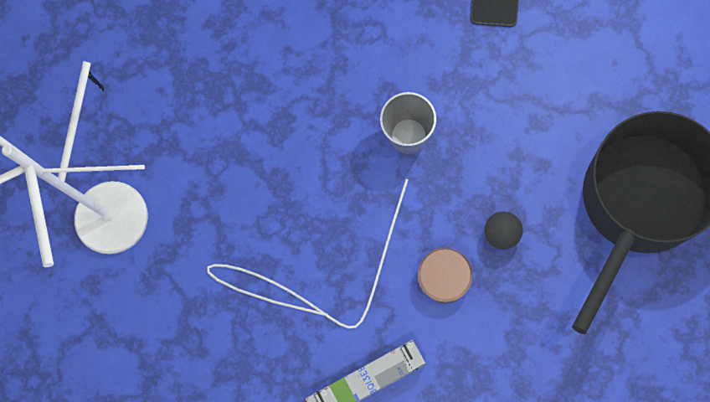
Estimate how far from the lens the can located at 445,275 is. 1.50 m.
Now find how far the can located at 445,275 is from the box located at 373,376. 0.19 m.
Does the gap between the lens and the pot located at 645,192 exceed 0.7 m? Write 1 for yes and 0 for no. 1
Estimate how far from the lens the cup located at 408,121 is. 1.58 m.
How long would a straight line from the pot located at 645,192 to the cup located at 408,121 be? 0.40 m.
Let me know the depth of the box located at 373,376. 1.47 m.
Range to point 190,236? 1.57 m.
